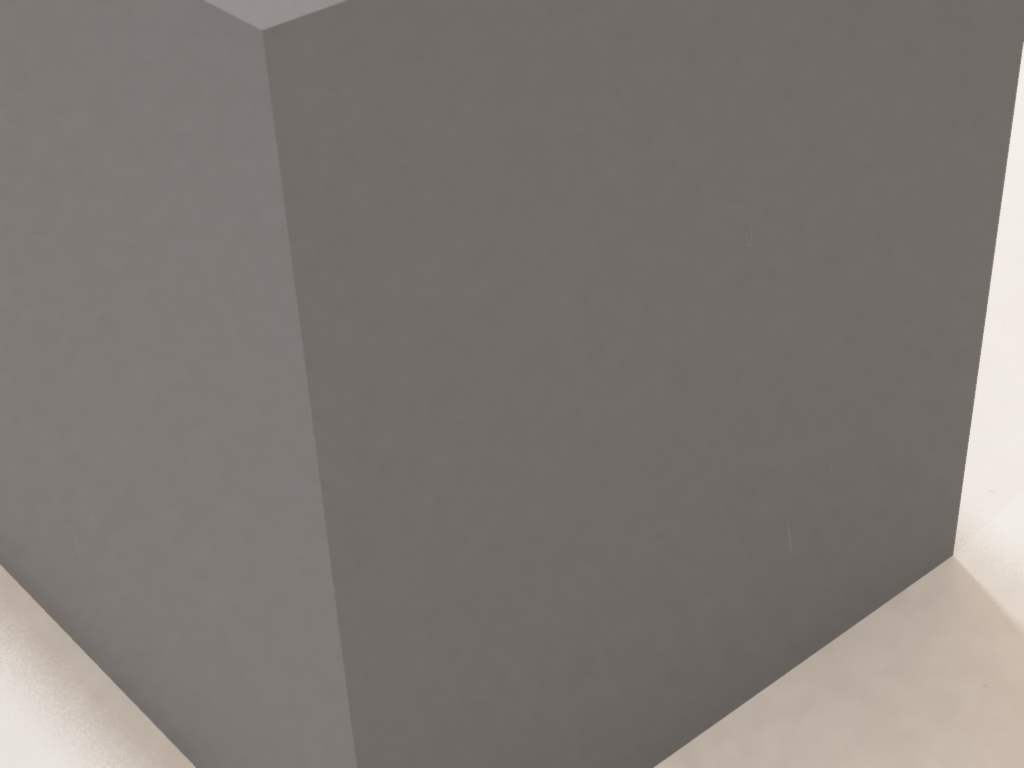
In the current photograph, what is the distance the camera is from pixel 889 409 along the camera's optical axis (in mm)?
434

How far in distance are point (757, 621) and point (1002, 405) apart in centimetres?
15.5

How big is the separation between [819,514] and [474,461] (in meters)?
0.13

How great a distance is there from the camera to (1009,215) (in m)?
0.64

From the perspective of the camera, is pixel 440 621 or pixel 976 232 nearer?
pixel 440 621

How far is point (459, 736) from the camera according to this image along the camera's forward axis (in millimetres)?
372

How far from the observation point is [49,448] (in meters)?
0.42

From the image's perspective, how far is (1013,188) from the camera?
660 mm

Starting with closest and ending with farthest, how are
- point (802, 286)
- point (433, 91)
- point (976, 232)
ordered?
point (433, 91) → point (802, 286) → point (976, 232)

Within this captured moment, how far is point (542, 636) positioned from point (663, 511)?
3.9 centimetres

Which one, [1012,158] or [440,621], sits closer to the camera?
[440,621]

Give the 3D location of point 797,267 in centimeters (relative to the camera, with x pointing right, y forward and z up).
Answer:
(6.2, 38.2, 2.5)

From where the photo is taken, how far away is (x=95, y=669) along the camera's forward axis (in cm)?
46.8

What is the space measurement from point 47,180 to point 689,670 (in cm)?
18.8

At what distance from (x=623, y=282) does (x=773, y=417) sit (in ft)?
0.24

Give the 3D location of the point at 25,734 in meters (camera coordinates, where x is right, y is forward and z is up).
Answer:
(-0.124, 0.449, -0.089)

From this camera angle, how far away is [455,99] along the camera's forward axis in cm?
29.4

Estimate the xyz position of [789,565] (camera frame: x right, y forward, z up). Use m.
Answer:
(0.068, 0.434, -0.045)

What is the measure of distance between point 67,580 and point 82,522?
3.7 cm

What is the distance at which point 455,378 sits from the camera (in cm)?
32.4

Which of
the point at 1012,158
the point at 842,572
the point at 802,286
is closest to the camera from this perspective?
the point at 802,286

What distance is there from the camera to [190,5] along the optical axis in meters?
0.28
